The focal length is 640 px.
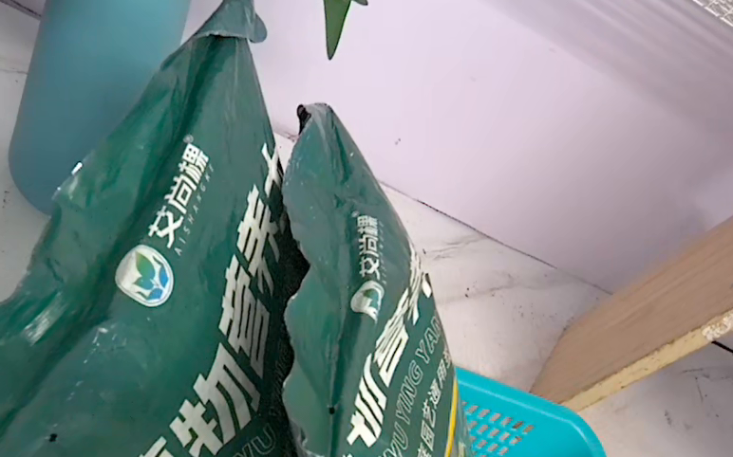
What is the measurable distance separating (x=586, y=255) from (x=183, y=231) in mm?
694

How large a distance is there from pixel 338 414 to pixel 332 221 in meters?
0.070

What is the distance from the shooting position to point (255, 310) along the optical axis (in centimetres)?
22.6

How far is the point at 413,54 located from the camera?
2.082ft

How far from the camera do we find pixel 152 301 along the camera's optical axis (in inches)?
7.09

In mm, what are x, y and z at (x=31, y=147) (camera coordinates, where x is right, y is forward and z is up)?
(-234, 424, 54)

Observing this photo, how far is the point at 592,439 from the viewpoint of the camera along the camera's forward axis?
19.86 inches

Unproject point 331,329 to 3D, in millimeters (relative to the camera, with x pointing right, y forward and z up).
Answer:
(-13, 216, -32)

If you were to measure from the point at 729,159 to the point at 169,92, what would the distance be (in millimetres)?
671

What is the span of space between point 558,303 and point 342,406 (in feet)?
2.083

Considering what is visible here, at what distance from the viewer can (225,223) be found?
21.9 cm

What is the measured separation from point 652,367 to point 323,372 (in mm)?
411

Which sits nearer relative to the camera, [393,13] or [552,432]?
[552,432]

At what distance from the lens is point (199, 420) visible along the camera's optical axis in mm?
188

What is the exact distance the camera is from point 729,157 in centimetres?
73.8

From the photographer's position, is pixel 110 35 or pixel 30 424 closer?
pixel 30 424

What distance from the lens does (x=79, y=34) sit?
370mm

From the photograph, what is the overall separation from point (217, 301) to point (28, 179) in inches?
12.24

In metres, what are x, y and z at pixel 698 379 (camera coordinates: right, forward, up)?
(0.401, 0.872, -0.184)

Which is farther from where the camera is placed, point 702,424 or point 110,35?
point 702,424

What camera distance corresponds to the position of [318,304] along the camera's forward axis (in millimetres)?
217

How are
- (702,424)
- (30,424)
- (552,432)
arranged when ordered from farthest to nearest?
(702,424), (552,432), (30,424)

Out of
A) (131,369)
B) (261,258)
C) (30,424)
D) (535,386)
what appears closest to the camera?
(30,424)
